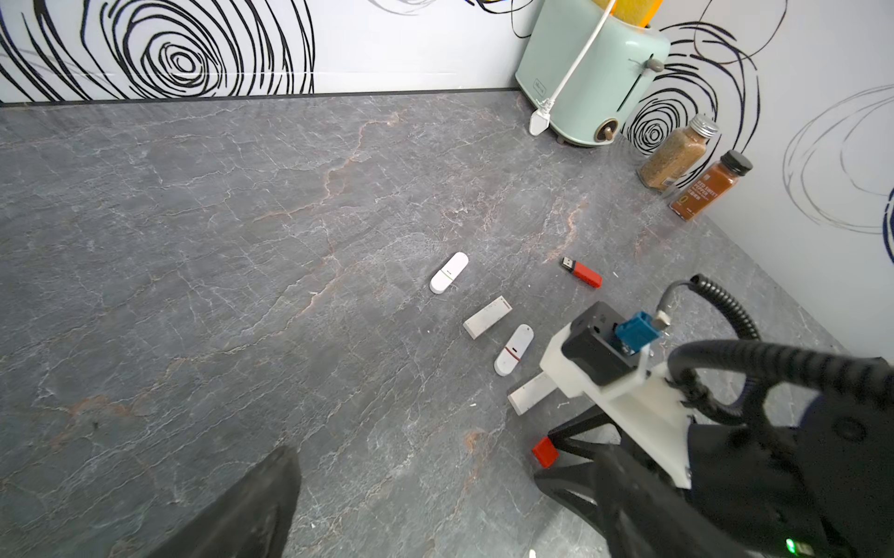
Query: In pixel coordinates with the origin at the top-left and y increasing downward, which has the smaller y value: the small red plastic cap near <545, 450> or the red usb drive?
Result: the red usb drive
Query: Starting from the middle of the photo, should the arm slide left or right to touch the red usb drive?
Result: right
Query: Suppose a haze effect is added that grows stronger toward the bottom of the picture; which of the small red plastic cap near <545, 450> or the red usb drive looks hazier?
Result: the small red plastic cap
Query: Considering only the red usb drive and the small red plastic cap near <545, 450>, is the red usb drive in the background or the foreground?
Result: the background
Query: If the red usb drive and the small red plastic cap near <545, 450> swapped places, would the red usb drive look smaller to the camera afterward?
Result: no
